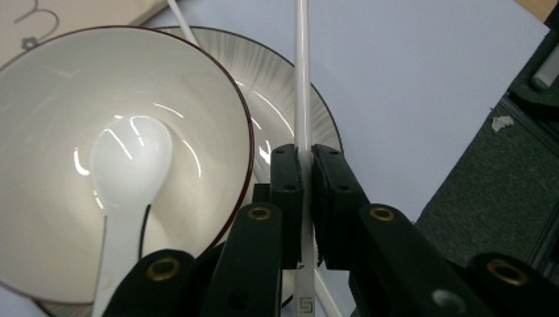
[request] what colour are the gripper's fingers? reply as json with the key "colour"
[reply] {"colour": "black"}
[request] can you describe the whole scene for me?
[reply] a pale bowl with a dark rim sits on a plate with a striped rim, and a white spoon rests inside the bowl. in front, a black gripper has a slim white stick between its fingers. the table surface is pale, and dark grey carpet-like flooring shows on the right.
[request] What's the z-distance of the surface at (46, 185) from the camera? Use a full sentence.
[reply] The distance between the lens and the surface at (46, 185) is 135 millimetres.
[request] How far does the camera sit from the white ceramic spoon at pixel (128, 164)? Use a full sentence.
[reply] The white ceramic spoon at pixel (128, 164) is at a depth of 152 millimetres.
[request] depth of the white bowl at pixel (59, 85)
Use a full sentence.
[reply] The estimated depth of the white bowl at pixel (59, 85) from the camera is 133 millimetres.
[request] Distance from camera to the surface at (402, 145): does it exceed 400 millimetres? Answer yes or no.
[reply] No.
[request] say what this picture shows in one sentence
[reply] a black gripper is holding a thin white stick over a table with a spoon in a bowl and a plate beneath it.
